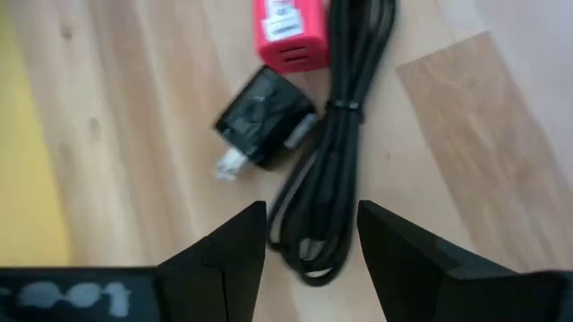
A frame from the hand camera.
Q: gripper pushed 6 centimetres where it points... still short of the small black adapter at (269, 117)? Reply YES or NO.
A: NO
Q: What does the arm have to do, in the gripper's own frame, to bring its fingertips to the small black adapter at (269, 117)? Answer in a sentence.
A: It's 18 millimetres to the left, 31 millimetres up and 28 millimetres forward in the gripper's frame.
